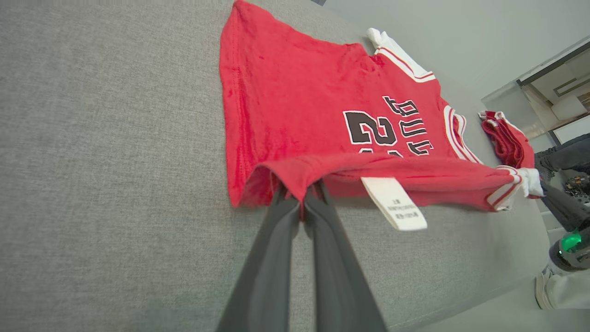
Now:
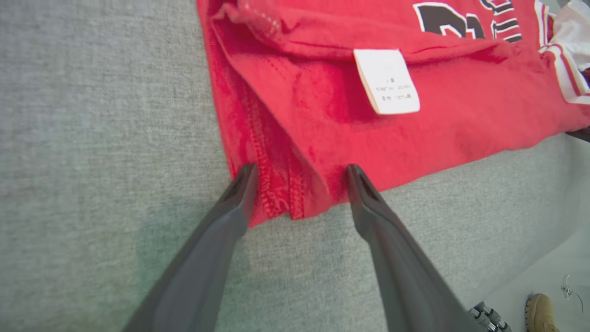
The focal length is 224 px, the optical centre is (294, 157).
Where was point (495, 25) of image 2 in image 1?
[402, 123]
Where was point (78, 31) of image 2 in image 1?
[166, 115]
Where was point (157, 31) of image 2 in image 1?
[202, 118]
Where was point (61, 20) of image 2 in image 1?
[159, 109]
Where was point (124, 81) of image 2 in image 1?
[183, 139]
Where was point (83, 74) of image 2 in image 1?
[165, 134]
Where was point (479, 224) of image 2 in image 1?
[387, 250]
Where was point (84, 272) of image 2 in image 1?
[144, 229]
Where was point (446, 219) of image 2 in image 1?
[360, 241]
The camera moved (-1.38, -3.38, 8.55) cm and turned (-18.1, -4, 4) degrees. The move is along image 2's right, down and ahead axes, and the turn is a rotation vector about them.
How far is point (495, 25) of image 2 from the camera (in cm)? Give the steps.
Same point in image 1: (402, 123)
Lens distortion: too large to triangulate
Depth ~ 18.3 cm
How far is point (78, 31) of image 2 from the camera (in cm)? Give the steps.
Same point in image 1: (166, 115)
Lens distortion: too large to triangulate
Depth ~ 7.7 cm
